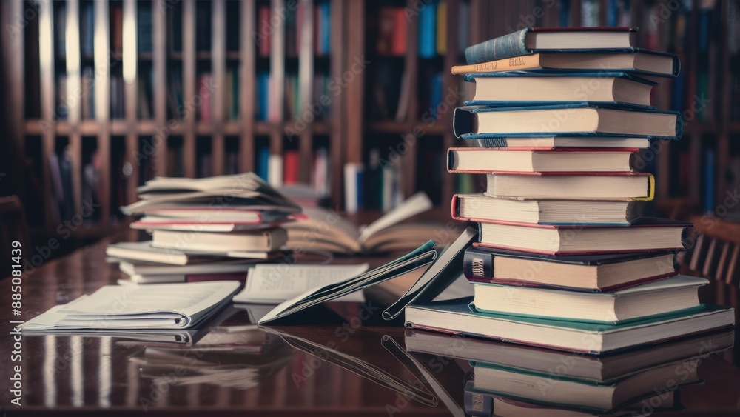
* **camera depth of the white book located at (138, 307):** 1.30 m
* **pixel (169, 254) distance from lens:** 1.58 m
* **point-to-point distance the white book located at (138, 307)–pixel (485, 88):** 0.46 m
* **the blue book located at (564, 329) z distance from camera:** 1.14 m
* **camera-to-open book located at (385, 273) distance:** 1.24 m
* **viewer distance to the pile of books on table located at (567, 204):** 1.18 m
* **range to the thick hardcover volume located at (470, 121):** 1.28 m
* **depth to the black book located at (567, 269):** 1.14 m
